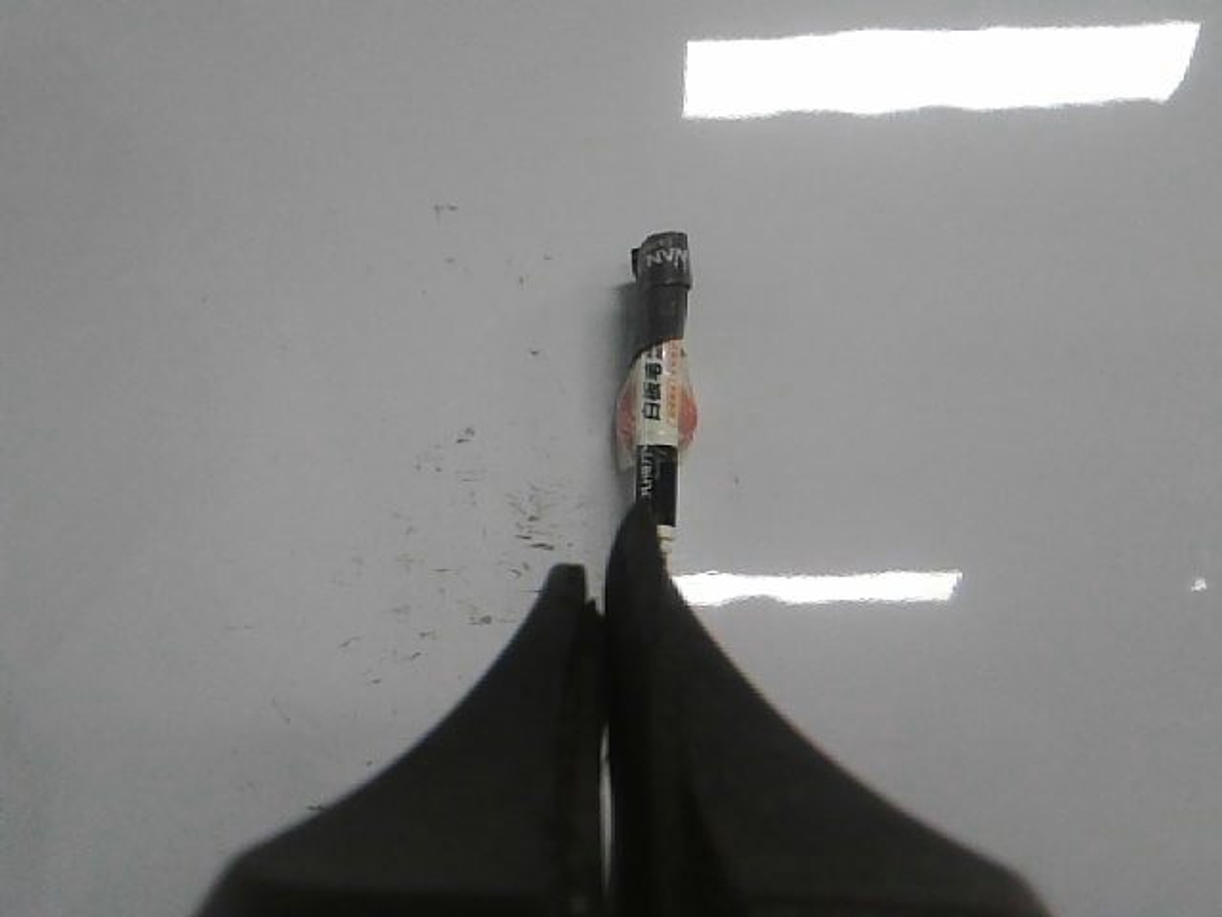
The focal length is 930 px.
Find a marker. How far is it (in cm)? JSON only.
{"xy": [655, 409], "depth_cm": 32.7}
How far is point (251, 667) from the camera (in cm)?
32.5
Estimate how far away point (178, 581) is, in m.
0.332
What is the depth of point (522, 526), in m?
0.341
